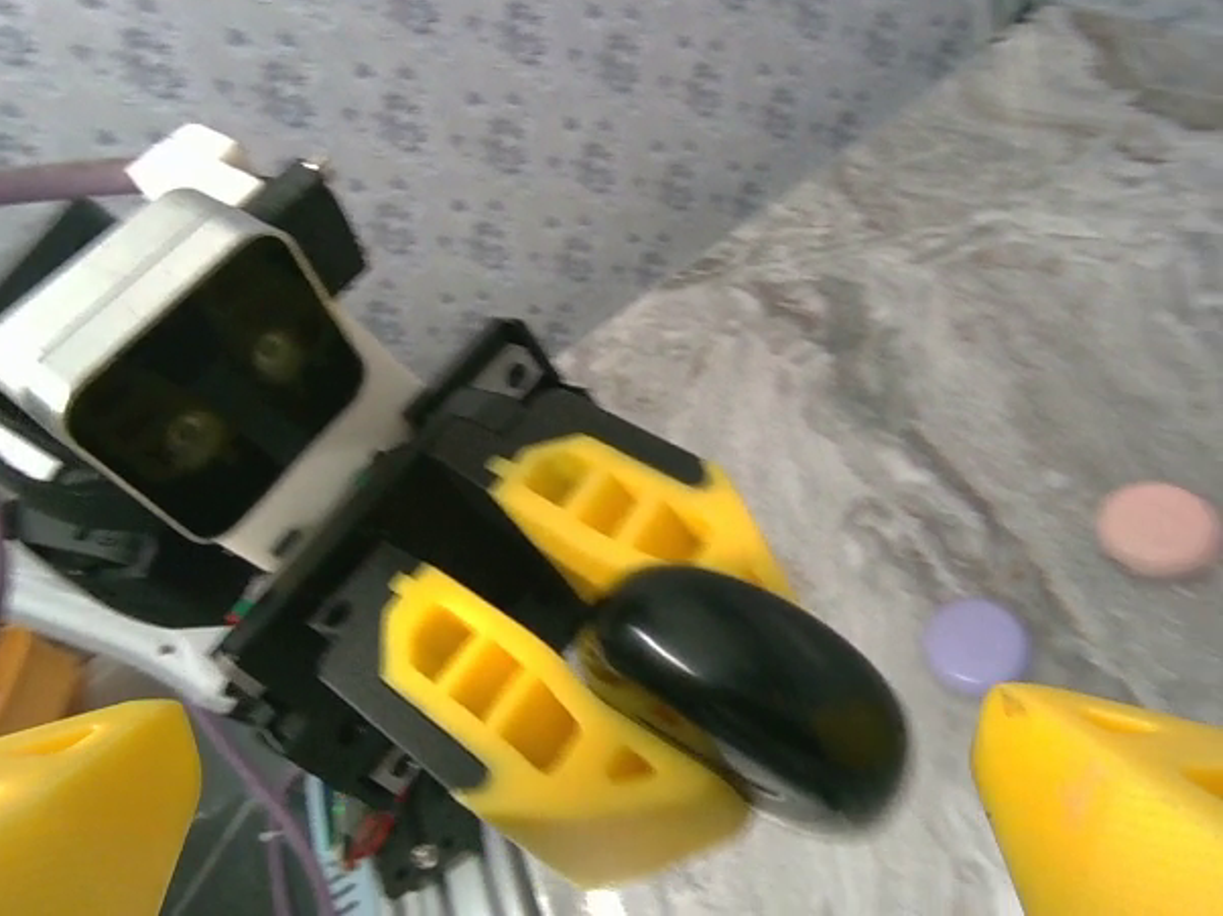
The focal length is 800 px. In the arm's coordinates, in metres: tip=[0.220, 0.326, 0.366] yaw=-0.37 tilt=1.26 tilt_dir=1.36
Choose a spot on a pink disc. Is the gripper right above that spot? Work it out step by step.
Pink disc: at (1159, 527)
Where the gripper would land: (661, 795)
Error right in the picture: about 0.158 m
Error up in the picture: about 0.192 m
Picture right, in the arm's axes = (cos(yaw), sin(yaw)) = (cos(-0.37), sin(-0.37)) = (0.932, -0.362)
Picture up, in the arm's axes = (-sin(yaw), cos(yaw)) = (0.362, 0.932)
Move = error right * picture right + error up * picture up = 0.158 * (0.932, -0.362) + 0.192 * (0.362, 0.932) = (0.217, 0.122) m
New position = tip + move = (0.220, 0.326) + (0.217, 0.122) = (0.437, 0.448) m
Distance to move = sqrt(0.217^2 + 0.122^2) = 0.249 m
Lined up (within 0.02 m)? 0.249 >= 0.02, so no
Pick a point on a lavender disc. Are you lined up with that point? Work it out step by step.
Lavender disc: at (976, 646)
Where the gripper would land: (661, 795)
Error right in the picture: about 0.059 m
Error up in the picture: about 0.155 m
Picture right, in the arm's axes = (cos(yaw), sin(yaw)) = (cos(-0.37), sin(-0.37)) = (0.932, -0.362)
Picture up, in the arm's axes = (-sin(yaw), cos(yaw)) = (0.362, 0.932)
Move = error right * picture right + error up * picture up = 0.059 * (0.932, -0.362) + 0.155 * (0.362, 0.932) = (0.111, 0.123) m
New position = tip + move = (0.220, 0.326) + (0.111, 0.123) = (0.331, 0.449) m
Distance to move = sqrt(0.111^2 + 0.123^2) = 0.166 m
Lined up (within 0.02 m)? 0.166 >= 0.02, so no
